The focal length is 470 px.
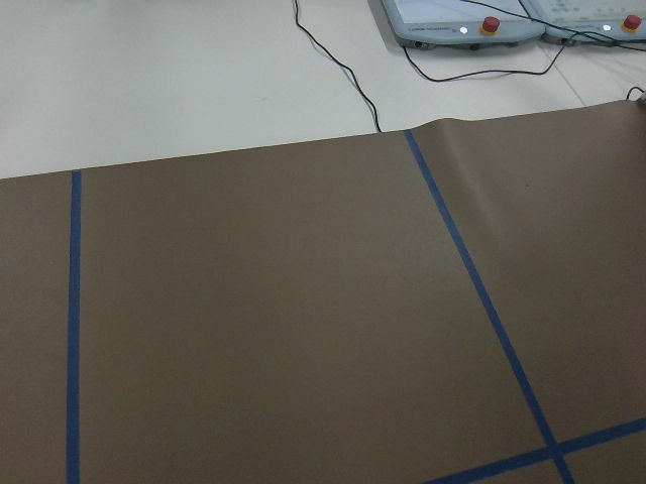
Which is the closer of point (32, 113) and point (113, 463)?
point (113, 463)

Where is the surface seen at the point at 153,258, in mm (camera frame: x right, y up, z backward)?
(-173, -14, -479)

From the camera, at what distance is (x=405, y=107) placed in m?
0.784

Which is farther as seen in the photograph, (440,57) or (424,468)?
(440,57)

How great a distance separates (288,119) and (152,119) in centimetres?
20.6

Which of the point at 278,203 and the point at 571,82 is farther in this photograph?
the point at 571,82

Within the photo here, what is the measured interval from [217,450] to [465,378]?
0.233 metres

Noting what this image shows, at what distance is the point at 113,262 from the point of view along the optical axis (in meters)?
0.472

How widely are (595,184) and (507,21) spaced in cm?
45.6

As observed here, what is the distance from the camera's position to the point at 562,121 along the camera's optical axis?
2.104 ft

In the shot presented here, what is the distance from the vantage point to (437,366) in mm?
446

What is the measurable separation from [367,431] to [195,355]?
0.556ft

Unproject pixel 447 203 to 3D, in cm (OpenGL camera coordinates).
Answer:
(14.5, 4.9, -55.0)

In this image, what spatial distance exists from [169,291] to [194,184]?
135 mm

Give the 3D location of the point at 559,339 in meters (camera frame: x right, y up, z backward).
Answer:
(0.238, -0.095, -0.473)

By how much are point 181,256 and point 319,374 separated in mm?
185

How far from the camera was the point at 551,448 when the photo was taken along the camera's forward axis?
41.7 cm

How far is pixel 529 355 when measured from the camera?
461 millimetres

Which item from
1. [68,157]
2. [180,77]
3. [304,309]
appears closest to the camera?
[304,309]

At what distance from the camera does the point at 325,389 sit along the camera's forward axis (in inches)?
16.76

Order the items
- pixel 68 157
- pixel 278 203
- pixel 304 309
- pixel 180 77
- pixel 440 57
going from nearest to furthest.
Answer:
pixel 304 309, pixel 278 203, pixel 68 157, pixel 180 77, pixel 440 57

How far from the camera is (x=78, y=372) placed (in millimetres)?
414

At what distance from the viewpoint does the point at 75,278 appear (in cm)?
45.9
